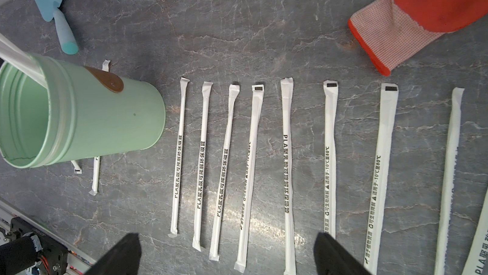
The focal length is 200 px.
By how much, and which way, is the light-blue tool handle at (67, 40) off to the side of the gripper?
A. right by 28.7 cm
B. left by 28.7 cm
B
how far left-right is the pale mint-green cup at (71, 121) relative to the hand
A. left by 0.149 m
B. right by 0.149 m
A
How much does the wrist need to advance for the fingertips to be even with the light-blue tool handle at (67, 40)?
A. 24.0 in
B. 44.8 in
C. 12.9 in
C
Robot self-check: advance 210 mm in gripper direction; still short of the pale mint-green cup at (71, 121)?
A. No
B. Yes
A
